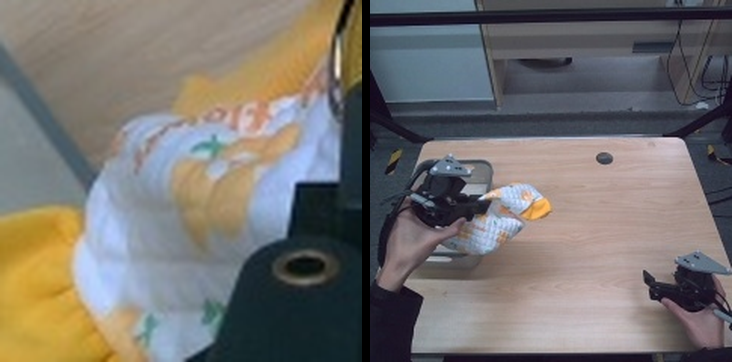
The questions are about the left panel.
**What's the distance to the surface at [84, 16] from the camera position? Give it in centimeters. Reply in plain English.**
The z-distance from the camera to the surface at [84, 16] is 39.3 centimeters.

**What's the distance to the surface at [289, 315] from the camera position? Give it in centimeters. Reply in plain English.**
The camera sees the surface at [289, 315] at a depth of 6.8 centimeters.

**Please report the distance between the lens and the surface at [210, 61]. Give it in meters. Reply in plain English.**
The estimated depth of the surface at [210, 61] from the camera is 0.370 meters.

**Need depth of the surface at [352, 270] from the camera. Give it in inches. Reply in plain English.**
The camera is separated from the surface at [352, 270] by 2.8 inches.

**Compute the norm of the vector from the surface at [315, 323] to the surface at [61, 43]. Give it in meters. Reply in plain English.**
The estimated distance from the surface at [61, 43] to the surface at [315, 323] is 0.339 meters.

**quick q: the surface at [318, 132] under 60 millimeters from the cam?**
no

